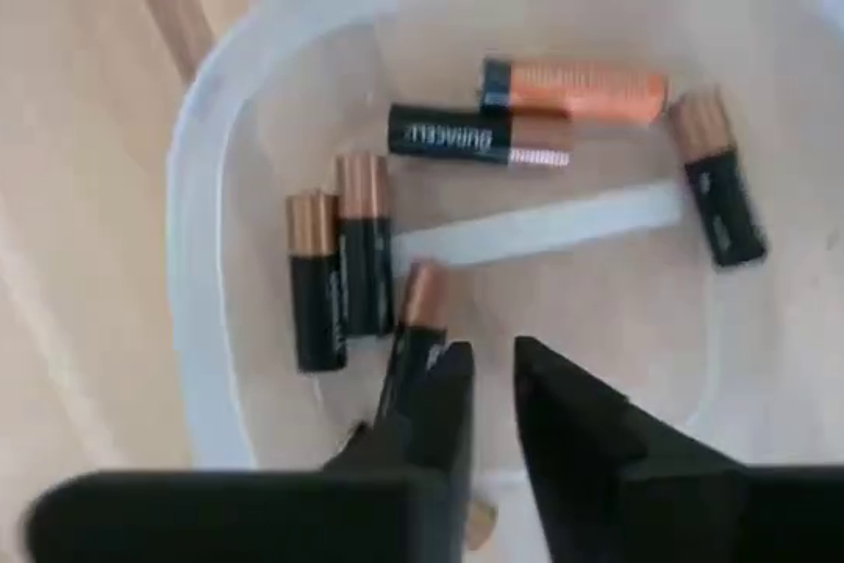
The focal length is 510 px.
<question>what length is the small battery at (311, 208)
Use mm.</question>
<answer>about 51 millimetres</answer>
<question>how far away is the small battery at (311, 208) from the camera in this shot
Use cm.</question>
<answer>about 14.2 centimetres</answer>
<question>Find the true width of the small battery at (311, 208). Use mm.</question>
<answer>about 14 millimetres</answer>
